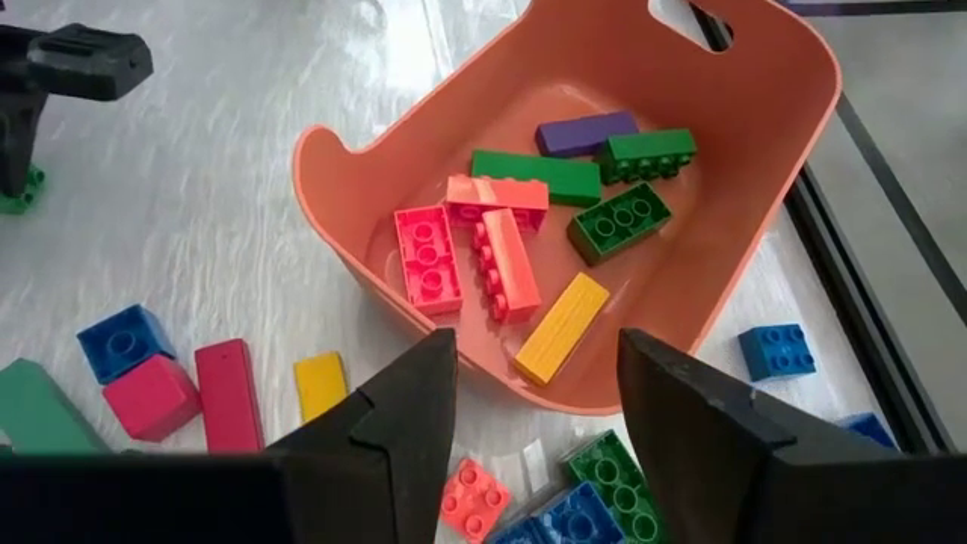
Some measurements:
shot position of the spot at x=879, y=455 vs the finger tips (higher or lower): Lower
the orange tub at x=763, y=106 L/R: Right
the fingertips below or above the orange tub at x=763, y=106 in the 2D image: Below
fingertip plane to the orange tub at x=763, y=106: 22 cm
